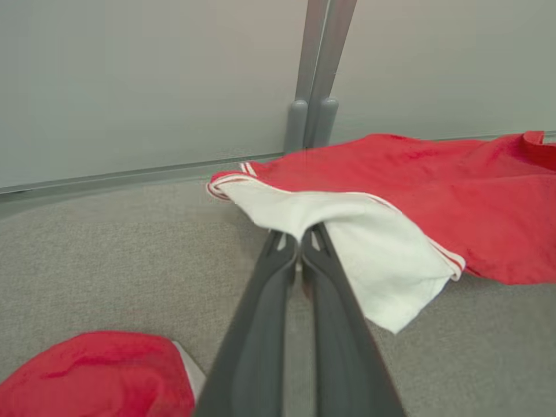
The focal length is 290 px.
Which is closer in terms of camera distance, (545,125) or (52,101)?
(52,101)

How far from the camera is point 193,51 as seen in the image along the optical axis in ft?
1.427

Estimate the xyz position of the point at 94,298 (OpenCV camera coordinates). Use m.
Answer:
(-0.149, 0.073, 0.236)

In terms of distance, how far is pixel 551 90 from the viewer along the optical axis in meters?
0.627

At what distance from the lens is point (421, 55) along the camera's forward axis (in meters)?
0.498

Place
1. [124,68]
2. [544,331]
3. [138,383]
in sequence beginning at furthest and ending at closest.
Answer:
[124,68], [544,331], [138,383]

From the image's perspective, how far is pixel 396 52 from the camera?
0.487 metres

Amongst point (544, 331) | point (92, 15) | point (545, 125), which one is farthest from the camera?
point (545, 125)

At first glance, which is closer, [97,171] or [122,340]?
[122,340]

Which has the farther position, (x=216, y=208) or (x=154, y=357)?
(x=216, y=208)

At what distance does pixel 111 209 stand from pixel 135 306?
10.5 cm

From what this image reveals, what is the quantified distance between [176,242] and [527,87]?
32.27 inches

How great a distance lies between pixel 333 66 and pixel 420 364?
0.469 metres

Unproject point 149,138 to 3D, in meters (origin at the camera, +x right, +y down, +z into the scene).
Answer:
(-0.260, -0.142, 0.577)

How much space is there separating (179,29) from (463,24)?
0.470 m

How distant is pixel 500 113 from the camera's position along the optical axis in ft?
2.219

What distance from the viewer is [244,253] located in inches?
10.29

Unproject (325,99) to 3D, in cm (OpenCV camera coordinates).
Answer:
(9.6, -22.0, 56.0)

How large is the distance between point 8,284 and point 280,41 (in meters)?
0.451

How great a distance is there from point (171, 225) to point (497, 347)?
1.028 ft

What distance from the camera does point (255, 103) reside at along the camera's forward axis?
0.542 m

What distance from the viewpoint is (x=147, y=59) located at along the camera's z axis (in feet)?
1.427

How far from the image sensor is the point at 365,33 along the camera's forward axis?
44.8 cm
